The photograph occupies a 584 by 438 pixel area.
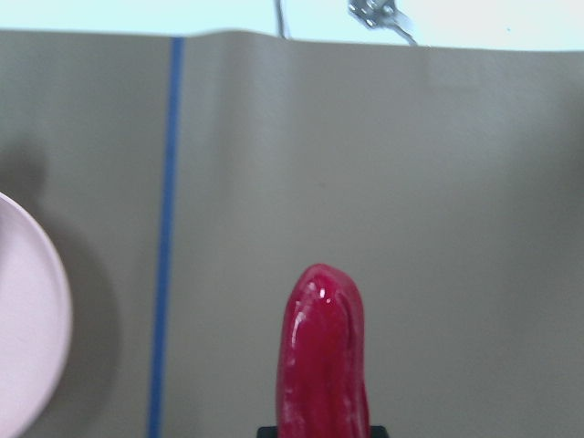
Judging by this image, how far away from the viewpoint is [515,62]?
0.37 m

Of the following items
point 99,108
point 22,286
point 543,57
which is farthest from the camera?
point 543,57

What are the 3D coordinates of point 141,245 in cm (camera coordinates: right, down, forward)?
(-11.3, 1.9, 31.9)

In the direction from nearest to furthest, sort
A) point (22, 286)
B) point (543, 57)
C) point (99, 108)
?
point (22, 286) → point (99, 108) → point (543, 57)

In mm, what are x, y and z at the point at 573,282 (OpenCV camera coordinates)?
(221, 48, 331)

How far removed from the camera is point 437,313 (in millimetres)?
326

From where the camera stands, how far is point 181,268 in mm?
315

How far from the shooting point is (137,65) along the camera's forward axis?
1.107 ft

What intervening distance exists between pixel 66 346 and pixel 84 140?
0.15 metres

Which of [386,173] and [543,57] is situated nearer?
[386,173]

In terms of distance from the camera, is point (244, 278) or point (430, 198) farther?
point (430, 198)

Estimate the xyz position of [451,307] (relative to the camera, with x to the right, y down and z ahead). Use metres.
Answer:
(0.123, 0.067, 0.327)

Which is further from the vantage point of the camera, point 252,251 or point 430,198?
point 430,198

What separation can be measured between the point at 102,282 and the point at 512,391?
12.56 inches

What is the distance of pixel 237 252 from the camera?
12.46 inches

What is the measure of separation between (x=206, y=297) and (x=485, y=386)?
221 millimetres

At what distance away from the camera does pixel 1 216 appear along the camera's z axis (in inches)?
11.86

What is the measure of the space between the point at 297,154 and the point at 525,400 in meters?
0.26

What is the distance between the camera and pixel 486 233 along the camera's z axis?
1.104ft

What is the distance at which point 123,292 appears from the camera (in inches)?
12.41

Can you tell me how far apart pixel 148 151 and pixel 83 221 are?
7.2 cm

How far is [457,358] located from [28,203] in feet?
1.14

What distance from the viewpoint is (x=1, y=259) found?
0.30 metres
